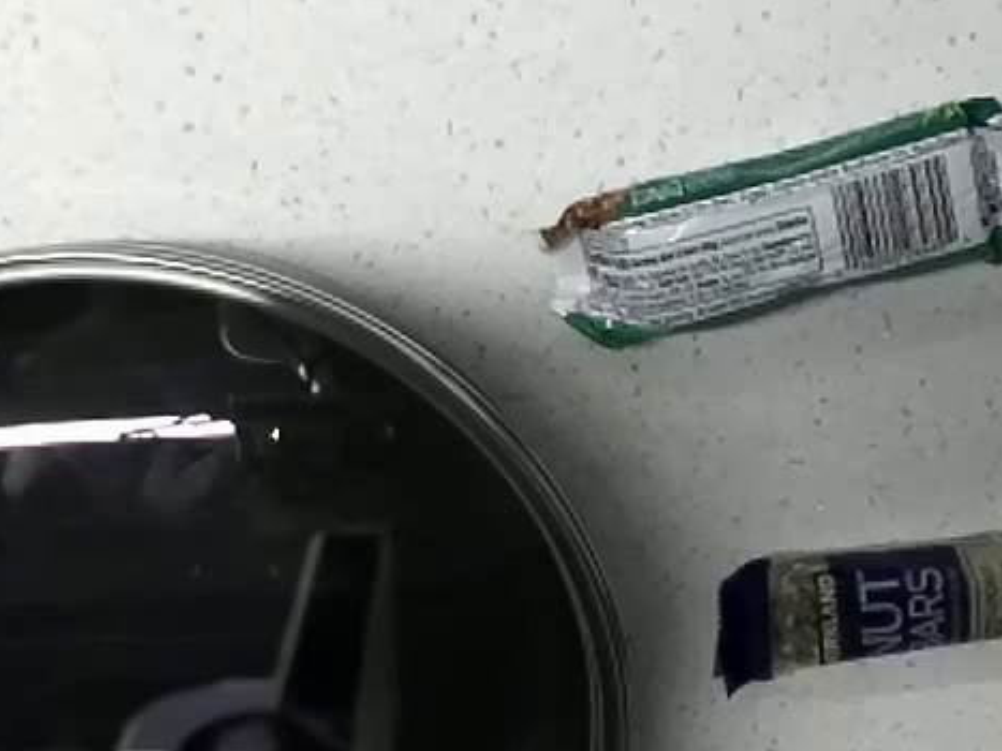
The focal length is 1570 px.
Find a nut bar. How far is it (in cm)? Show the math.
Pixel: (966, 591)
Edges: (954, 538), (971, 642)
Size in pixels = √((971 - 954)² + (642 - 538)²) = 105 px
True size ≈ 3.1 cm
Depth = focal length × true size / size in pixels = 1570 × 3.1 / 105 = 46.4 cm
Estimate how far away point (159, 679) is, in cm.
48.8
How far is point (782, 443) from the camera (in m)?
0.47
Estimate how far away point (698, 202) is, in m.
0.42
